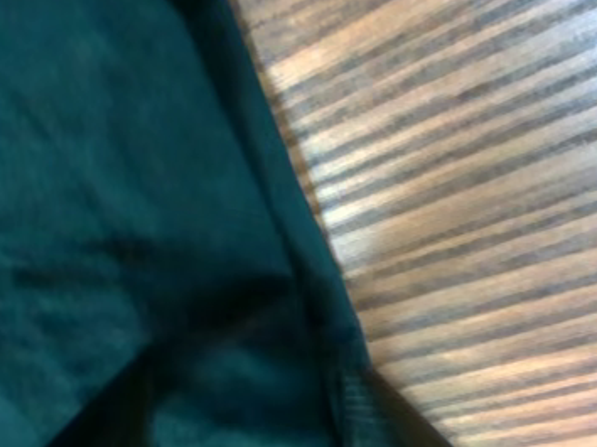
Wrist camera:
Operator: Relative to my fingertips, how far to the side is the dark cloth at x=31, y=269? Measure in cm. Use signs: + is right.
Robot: -4.3
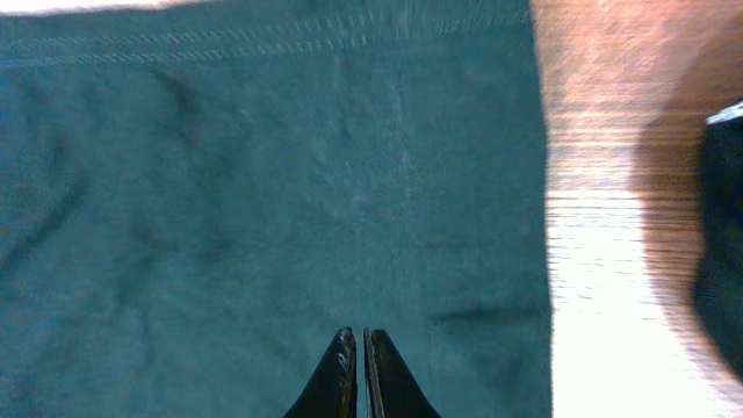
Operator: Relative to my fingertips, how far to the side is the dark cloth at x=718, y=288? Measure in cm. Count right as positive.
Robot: 11.0
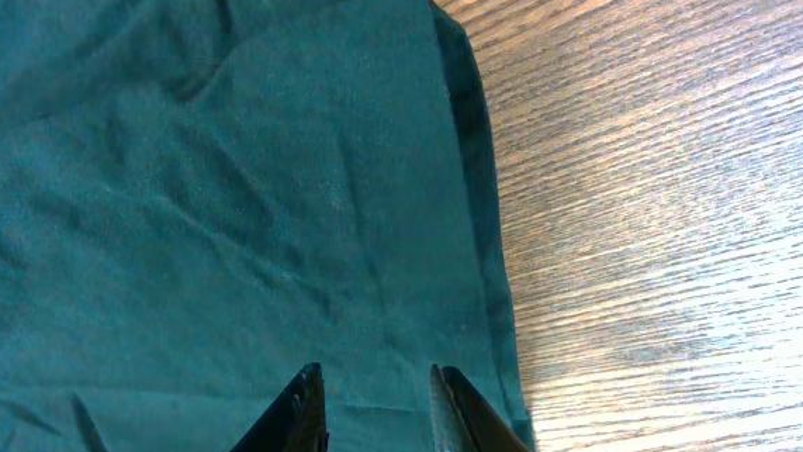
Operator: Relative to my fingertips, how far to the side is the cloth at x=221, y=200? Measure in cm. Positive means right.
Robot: -5.9
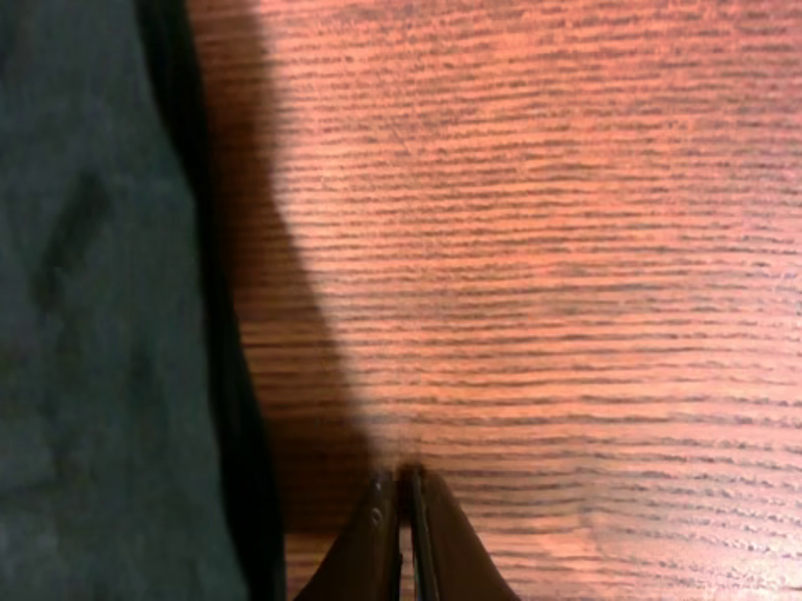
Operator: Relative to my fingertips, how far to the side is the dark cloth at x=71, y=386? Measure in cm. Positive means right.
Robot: -6.6
